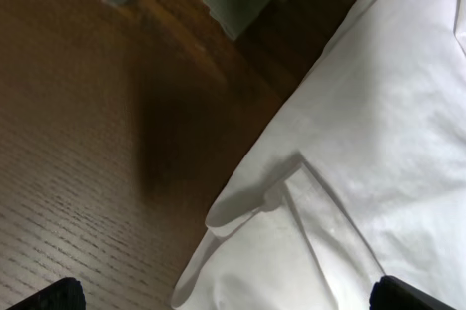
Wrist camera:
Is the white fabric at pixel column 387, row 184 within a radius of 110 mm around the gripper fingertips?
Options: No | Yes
No

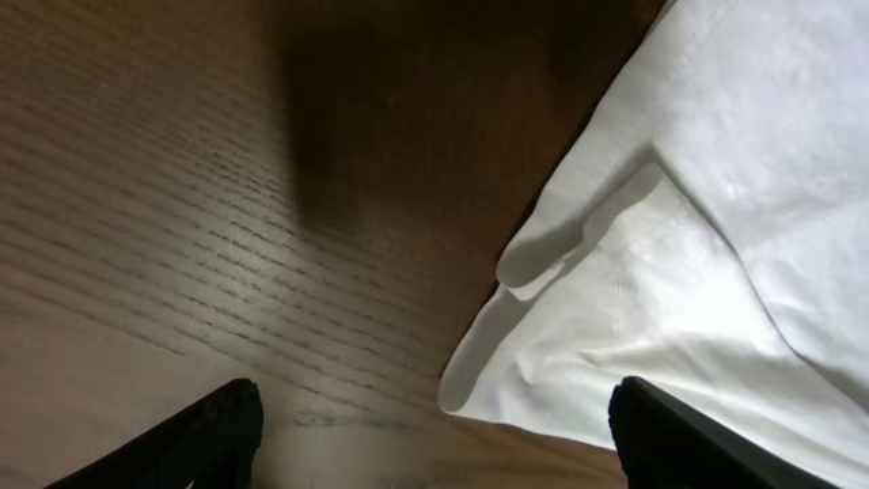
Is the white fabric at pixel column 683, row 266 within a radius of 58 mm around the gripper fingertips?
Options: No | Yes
No

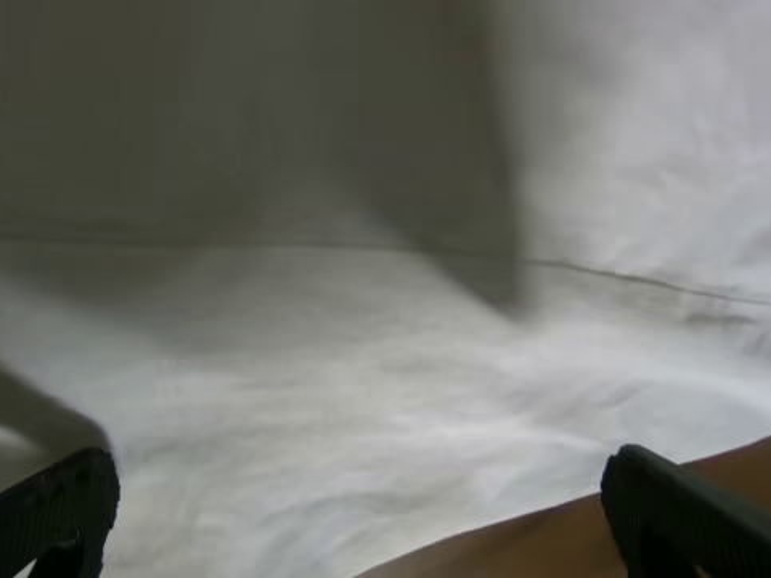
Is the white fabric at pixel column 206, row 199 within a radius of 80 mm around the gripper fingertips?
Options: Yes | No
Yes

